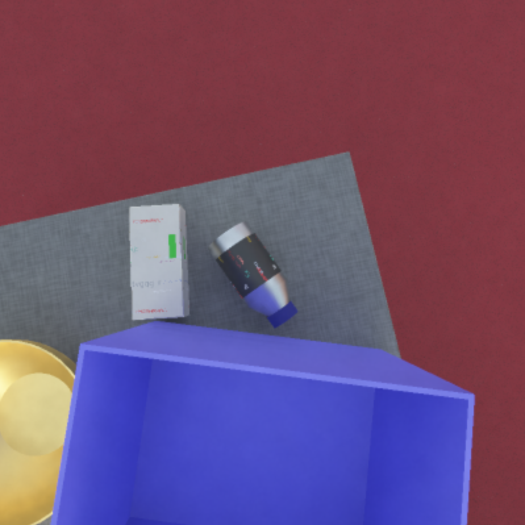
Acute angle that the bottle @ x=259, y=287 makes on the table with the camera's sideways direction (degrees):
55 degrees
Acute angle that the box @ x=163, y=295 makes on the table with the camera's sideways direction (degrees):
86 degrees
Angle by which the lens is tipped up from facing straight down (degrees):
4 degrees
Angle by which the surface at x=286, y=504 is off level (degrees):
0 degrees
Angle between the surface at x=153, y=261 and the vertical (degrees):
90 degrees
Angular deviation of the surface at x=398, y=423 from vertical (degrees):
0 degrees
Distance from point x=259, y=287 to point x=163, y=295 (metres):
0.10 m
